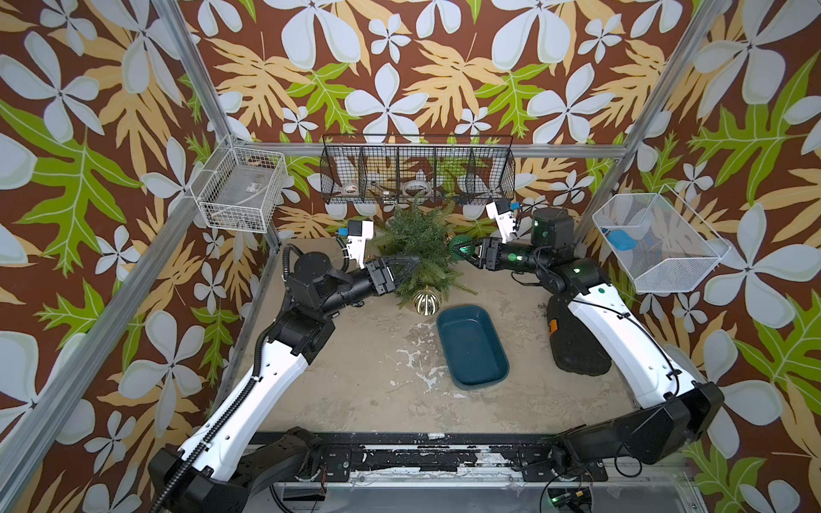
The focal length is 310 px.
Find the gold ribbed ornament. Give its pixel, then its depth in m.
(426, 302), 0.754 m
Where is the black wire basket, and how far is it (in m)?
(400, 168), 0.990 m
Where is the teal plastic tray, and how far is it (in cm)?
(473, 351), 94.7 cm
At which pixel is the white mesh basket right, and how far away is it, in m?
(663, 249), 0.831 m
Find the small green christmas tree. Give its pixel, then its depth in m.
(416, 225), 0.794 m
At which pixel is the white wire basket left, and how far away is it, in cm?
(237, 186), 87.6 cm
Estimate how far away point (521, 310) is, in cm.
104.1
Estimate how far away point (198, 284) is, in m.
0.820
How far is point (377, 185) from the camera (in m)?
1.008
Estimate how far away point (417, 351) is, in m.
0.947
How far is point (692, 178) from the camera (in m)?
0.749
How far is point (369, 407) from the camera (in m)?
0.848
